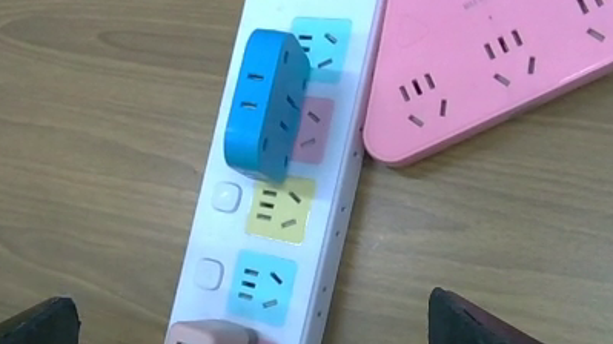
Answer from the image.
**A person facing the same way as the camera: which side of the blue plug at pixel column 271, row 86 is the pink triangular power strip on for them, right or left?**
right

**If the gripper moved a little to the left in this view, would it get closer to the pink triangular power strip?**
no

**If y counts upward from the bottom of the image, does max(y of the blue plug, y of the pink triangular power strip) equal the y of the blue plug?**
no

